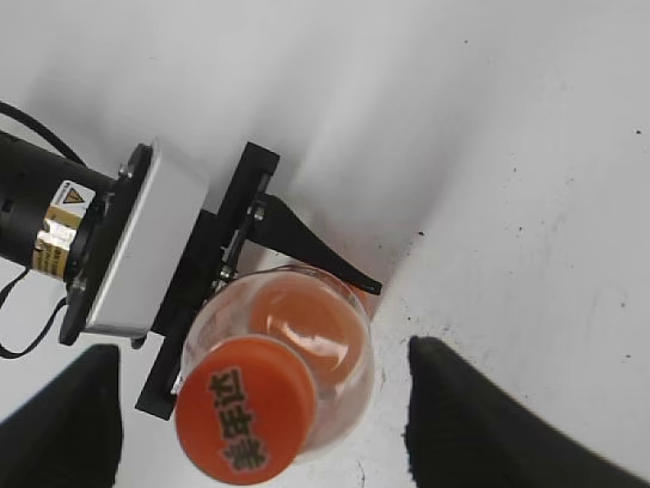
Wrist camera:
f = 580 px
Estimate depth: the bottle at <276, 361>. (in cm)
13.1 centimeters.
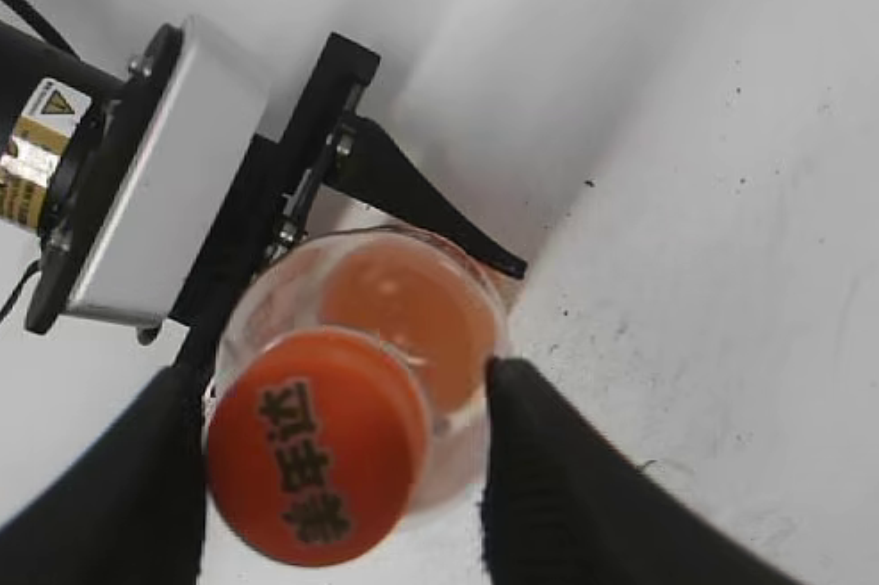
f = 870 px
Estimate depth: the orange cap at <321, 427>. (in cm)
11.8 centimeters.
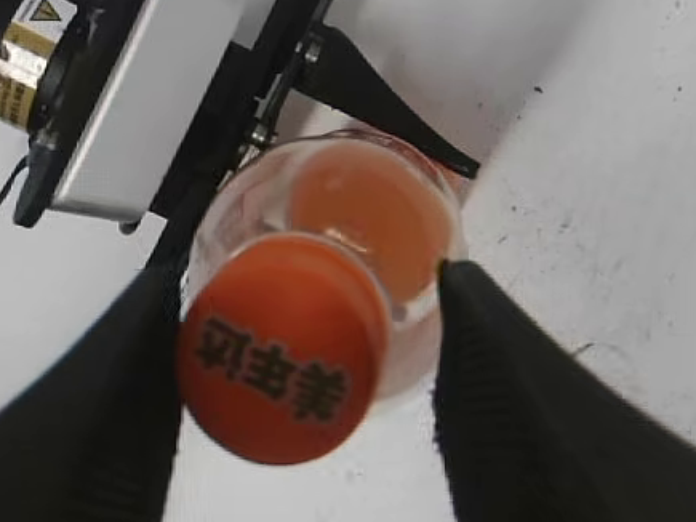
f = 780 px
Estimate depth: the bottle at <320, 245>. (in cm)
12.0 centimeters.
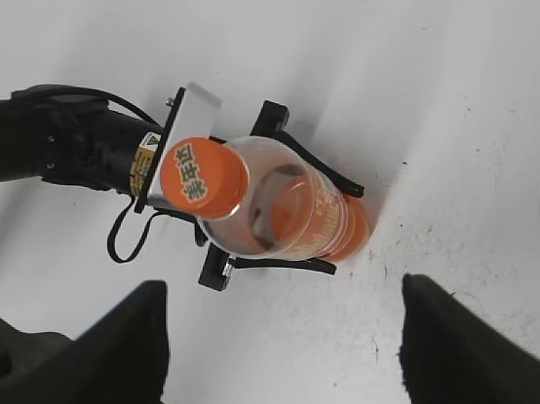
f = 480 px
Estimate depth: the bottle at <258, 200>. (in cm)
20.5 centimeters.
